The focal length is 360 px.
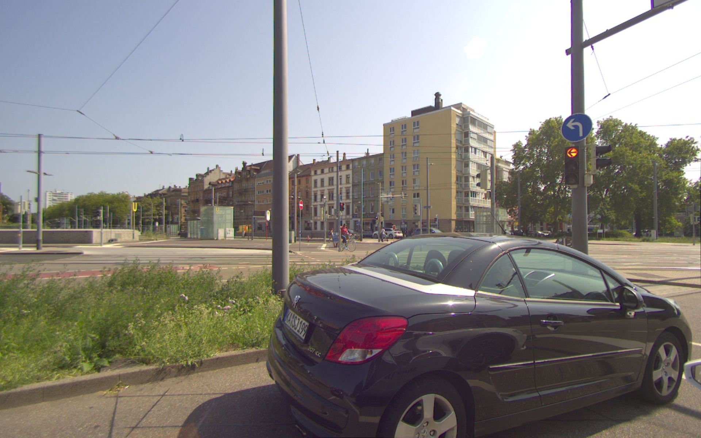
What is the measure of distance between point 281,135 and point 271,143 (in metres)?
0.22

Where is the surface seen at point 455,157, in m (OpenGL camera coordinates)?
(19.20, 11.42, -67.15)

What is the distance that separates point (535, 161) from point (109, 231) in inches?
2482

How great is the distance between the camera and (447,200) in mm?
65090

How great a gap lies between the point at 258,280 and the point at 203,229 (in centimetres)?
4441

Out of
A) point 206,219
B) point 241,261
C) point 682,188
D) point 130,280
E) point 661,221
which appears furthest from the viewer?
point 661,221

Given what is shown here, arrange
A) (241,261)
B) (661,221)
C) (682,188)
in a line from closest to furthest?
1. (241,261)
2. (682,188)
3. (661,221)

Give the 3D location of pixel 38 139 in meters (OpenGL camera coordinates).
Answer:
(-20.18, 5.06, -23.04)

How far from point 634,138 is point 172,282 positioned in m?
76.0

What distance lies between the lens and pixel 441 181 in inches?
2600

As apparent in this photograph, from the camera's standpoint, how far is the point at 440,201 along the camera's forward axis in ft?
217

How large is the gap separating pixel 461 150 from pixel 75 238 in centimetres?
5992

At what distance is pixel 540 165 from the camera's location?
2394 inches

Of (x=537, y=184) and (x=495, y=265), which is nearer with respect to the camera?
(x=495, y=265)

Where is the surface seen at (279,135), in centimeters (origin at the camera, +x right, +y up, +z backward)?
(-123, 139, -599)

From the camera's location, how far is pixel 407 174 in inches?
2800

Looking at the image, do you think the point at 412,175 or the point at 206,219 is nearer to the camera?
the point at 206,219

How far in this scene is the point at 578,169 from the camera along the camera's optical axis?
7892 millimetres

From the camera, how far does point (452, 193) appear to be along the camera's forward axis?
65854 millimetres

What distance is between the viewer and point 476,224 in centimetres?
4969

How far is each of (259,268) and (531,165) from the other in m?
65.0

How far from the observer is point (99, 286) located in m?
5.54

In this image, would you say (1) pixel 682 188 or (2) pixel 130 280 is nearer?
(2) pixel 130 280
